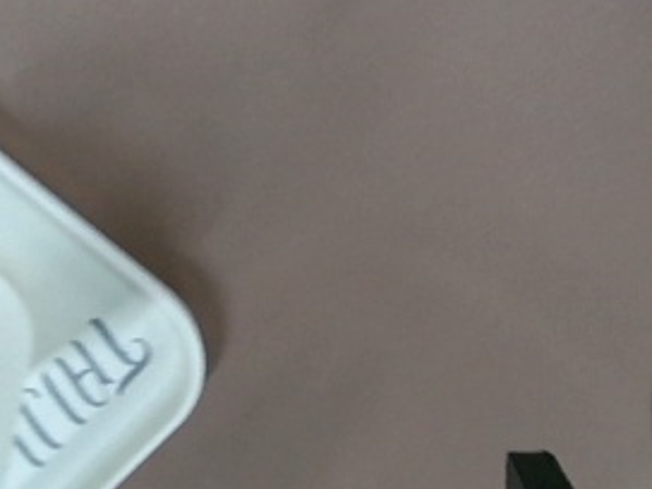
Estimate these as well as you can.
(1) Based on this photo, what's the distance between the point at <550, 37> and the point at <20, 224>, in centimetres?
Solution: Around 17.6 cm
(2) What's the camera's distance to the point at <550, 37>, in centimetres?
Solution: Around 28.3 cm
(3) Say which is nearer to the lens: the point at <140, 15> or the point at <372, 425>.
Solution: The point at <140, 15>
(4) Estimate, in the real 3D scene, the distance from the point at <372, 425> to the point at <140, 15>. (Unit: centimetres)
Solution: Around 16.1 cm
